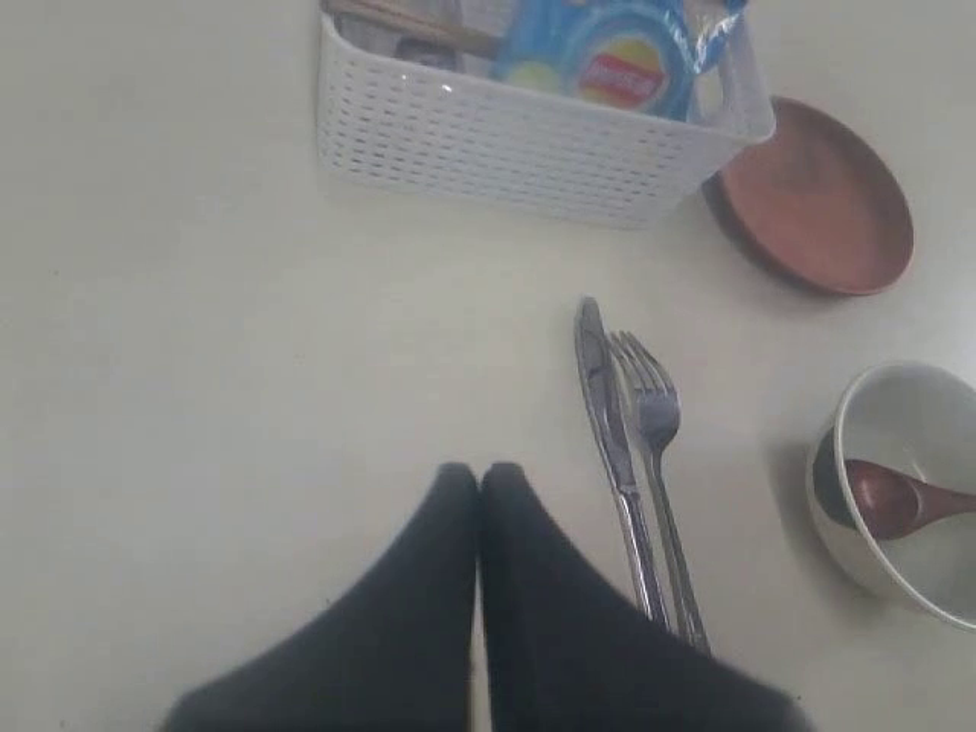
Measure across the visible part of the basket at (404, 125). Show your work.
True span ~ 22.1 cm
Opposite edges: (319, 117), (773, 127)
Apparent span = sqrt((773 - 319)**2 + (127 - 117)**2) = 454 px
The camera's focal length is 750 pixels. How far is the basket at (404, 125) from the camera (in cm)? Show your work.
Depth = focal length * true span / apparent span = 750 * 22.1 / 454 = 36.5 cm
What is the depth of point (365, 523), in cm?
31.5
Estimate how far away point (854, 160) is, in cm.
52.2
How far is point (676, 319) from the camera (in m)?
0.424
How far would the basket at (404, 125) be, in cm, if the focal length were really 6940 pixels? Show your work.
Depth = focal length * true span / apparent span = 6940 * 22.1 / 454 = 337.8 cm
